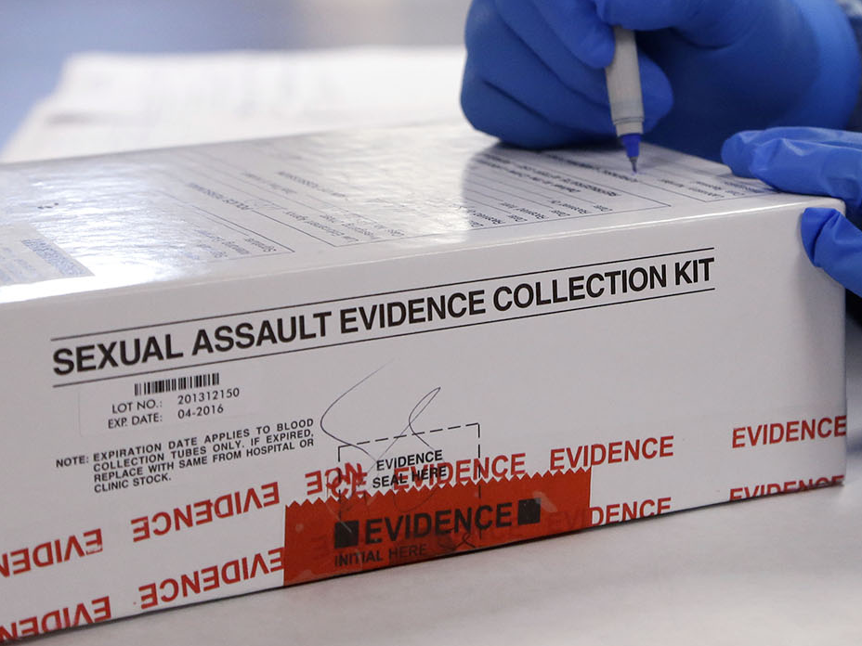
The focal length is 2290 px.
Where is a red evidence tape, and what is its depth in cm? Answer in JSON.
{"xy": [430, 521], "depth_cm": 49.9}
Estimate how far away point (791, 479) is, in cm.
53.3
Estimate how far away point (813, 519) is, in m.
0.522
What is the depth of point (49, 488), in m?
0.464
